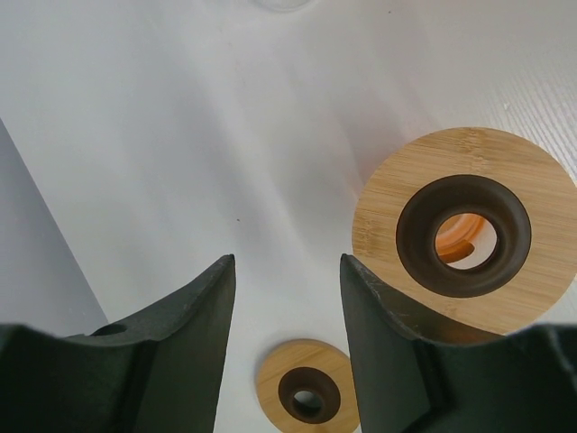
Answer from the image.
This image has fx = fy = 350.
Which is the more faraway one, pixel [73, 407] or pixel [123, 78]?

pixel [123, 78]

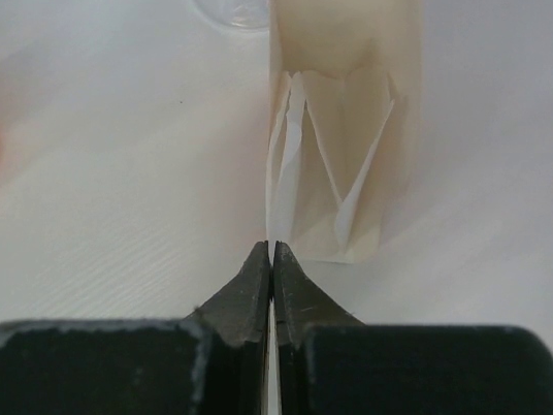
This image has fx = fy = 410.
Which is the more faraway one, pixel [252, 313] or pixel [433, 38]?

pixel [433, 38]

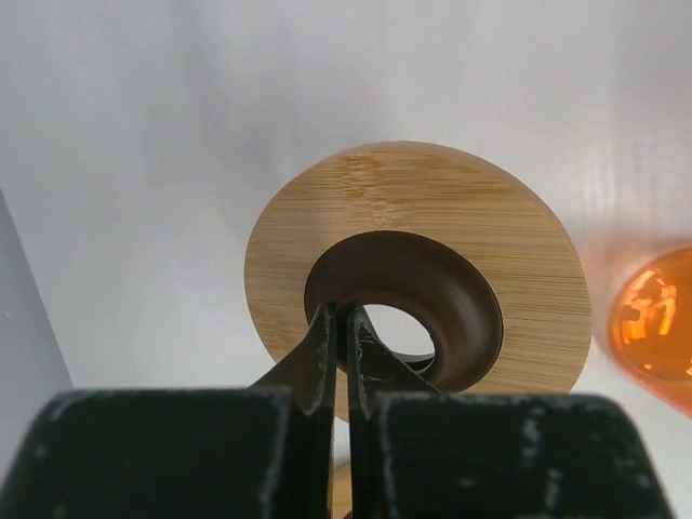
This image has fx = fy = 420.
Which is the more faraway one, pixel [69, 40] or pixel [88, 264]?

pixel [88, 264]

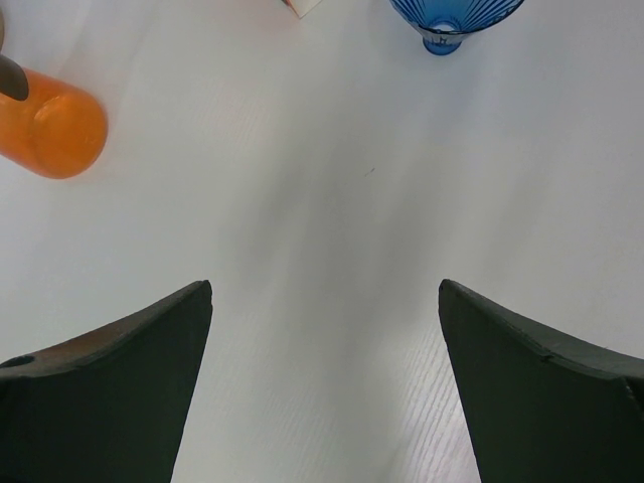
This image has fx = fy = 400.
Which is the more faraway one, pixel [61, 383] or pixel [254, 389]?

pixel [254, 389]

